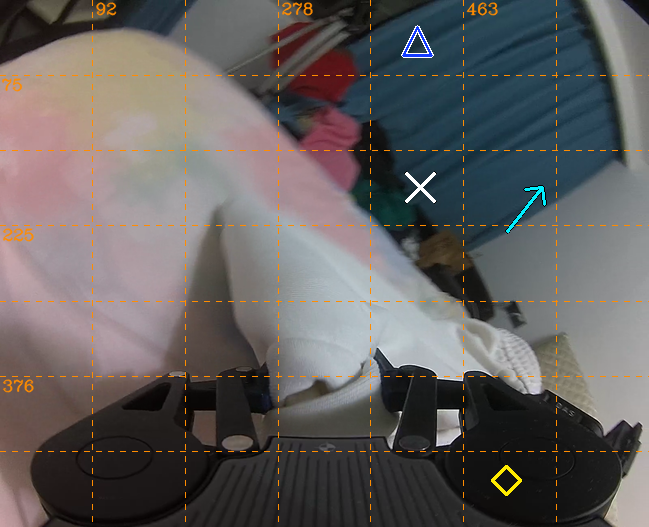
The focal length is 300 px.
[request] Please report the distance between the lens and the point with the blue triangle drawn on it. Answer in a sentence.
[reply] I'd estimate 1.06 meters.
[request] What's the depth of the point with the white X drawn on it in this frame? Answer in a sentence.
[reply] Its depth is about 1.67 meters.
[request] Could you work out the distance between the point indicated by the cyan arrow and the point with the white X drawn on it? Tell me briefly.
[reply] About 0.91 meters.
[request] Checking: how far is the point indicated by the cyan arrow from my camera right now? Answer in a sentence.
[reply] Its depth is about 1.59 meters.
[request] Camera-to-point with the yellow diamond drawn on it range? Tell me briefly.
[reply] 0.04 meters from the camera.
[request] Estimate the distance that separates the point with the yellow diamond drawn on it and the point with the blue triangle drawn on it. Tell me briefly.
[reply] Straight line: 1.63 meters.
